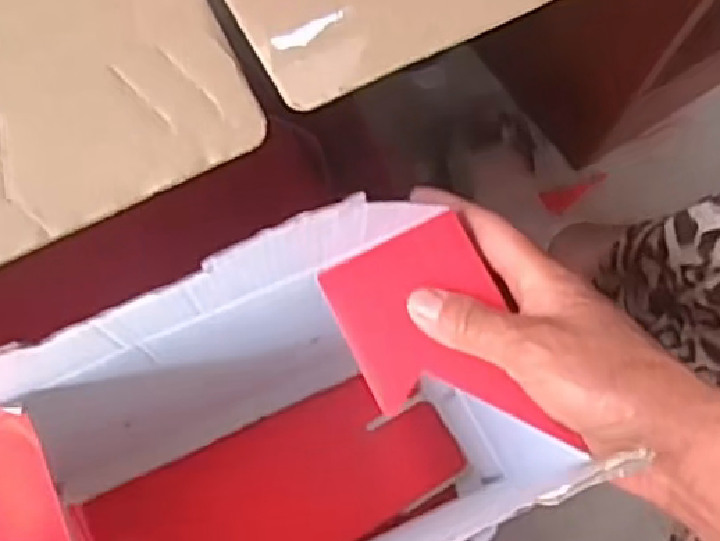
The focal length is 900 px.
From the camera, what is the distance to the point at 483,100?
852mm

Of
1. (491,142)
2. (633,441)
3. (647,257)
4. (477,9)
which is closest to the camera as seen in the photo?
(633,441)

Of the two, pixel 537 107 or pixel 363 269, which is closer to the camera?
pixel 363 269

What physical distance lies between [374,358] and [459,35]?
0.14m

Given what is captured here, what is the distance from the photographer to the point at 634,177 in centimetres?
91.3

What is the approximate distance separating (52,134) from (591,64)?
0.61 meters

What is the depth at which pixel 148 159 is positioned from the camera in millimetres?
345

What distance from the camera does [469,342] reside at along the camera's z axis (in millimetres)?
368

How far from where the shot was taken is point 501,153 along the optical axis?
0.82 m

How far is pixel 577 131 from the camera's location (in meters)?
0.86

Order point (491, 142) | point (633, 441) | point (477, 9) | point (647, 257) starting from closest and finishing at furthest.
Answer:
point (633, 441), point (477, 9), point (647, 257), point (491, 142)

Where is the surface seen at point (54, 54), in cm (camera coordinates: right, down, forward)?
(-11.9, -8.4, 34.0)

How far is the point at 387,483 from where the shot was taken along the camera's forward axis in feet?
2.09

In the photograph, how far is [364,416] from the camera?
638mm

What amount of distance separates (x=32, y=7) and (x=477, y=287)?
0.22 m

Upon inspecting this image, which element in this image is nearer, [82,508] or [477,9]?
[477,9]

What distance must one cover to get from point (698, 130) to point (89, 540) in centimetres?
69.2

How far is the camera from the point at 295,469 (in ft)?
2.10

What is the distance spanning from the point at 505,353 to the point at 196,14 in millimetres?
182

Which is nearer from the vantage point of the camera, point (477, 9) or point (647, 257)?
point (477, 9)

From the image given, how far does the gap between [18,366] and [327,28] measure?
0.17m

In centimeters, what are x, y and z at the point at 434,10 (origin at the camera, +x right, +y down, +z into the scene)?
(3.1, -10.7, 36.5)

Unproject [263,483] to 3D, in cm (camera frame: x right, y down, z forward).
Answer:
(-6.8, 14.7, 63.5)
